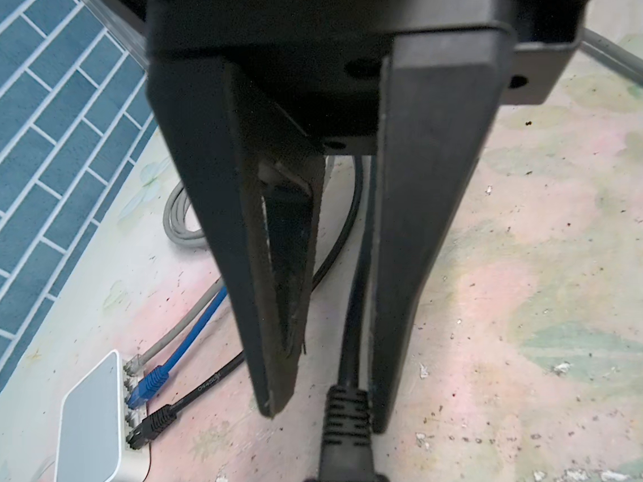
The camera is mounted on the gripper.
Is the camera closer to point <240, 403> than to point <16, 433>? Reply YES or NO. -> YES.
What's the distance from my viewpoint to point <20, 377> in meters? -> 0.461 metres.
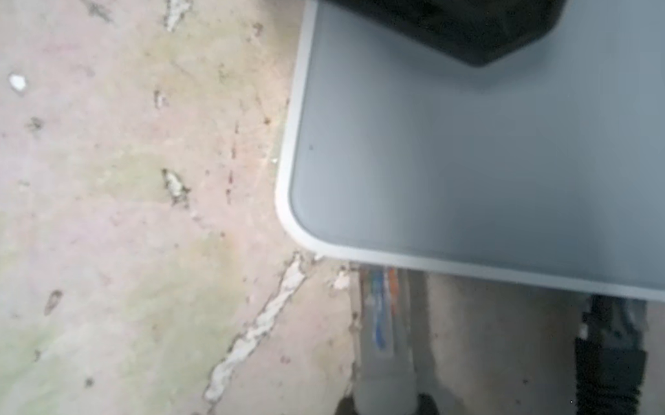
What's the distance from my viewpoint to point <59, 207> in meters? -> 0.095 metres.
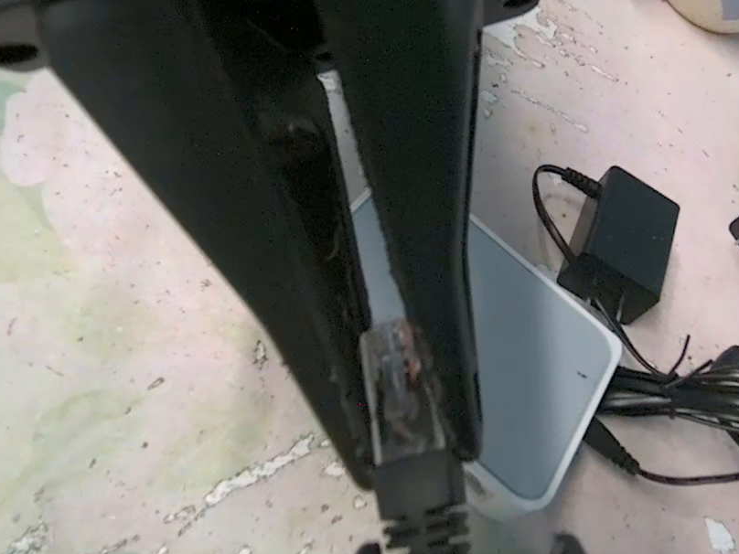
What's the distance from my viewpoint to point <543, 73> in meters? -> 0.300 metres.
